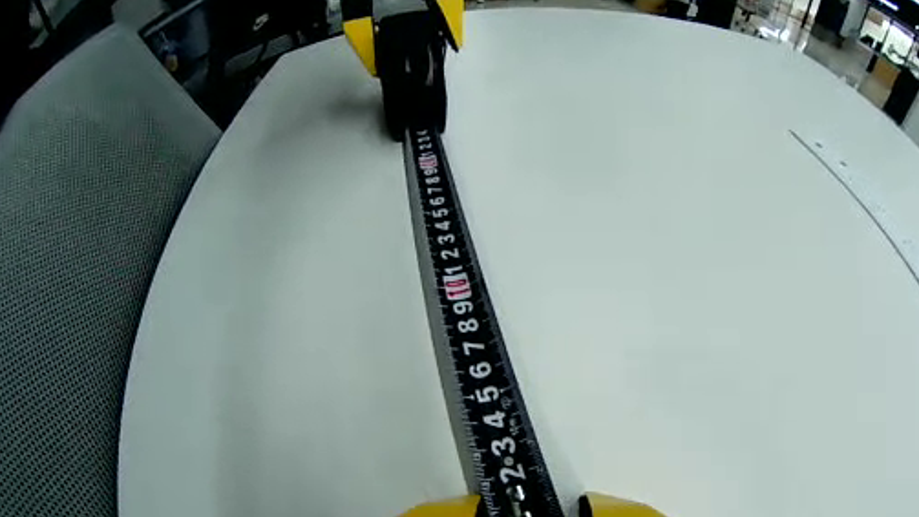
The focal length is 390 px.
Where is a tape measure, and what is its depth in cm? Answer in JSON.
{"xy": [496, 437], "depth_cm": 12.8}
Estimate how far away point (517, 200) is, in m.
0.212
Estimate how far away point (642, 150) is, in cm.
24.8
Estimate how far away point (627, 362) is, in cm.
15.9
